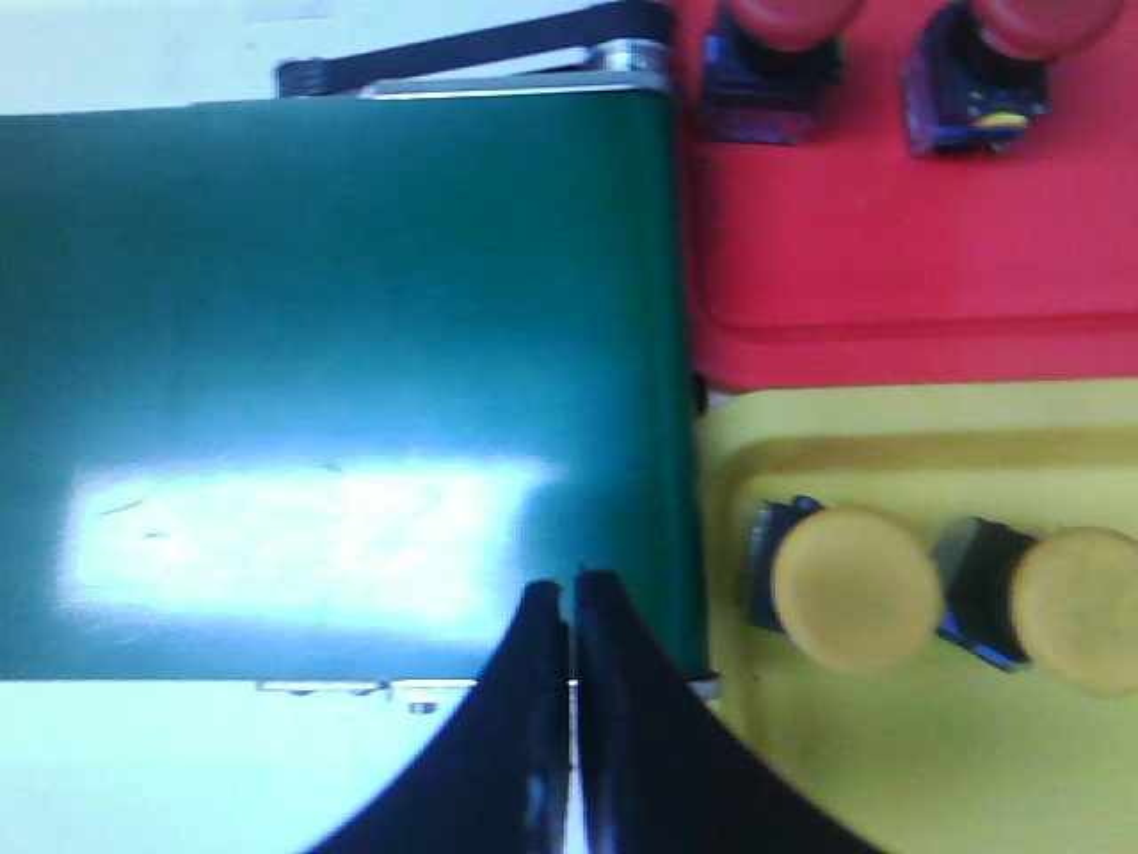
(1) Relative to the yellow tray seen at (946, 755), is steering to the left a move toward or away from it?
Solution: away from
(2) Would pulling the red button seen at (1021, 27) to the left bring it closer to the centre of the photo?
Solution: yes
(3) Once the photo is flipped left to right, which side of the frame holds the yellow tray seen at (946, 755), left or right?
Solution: left
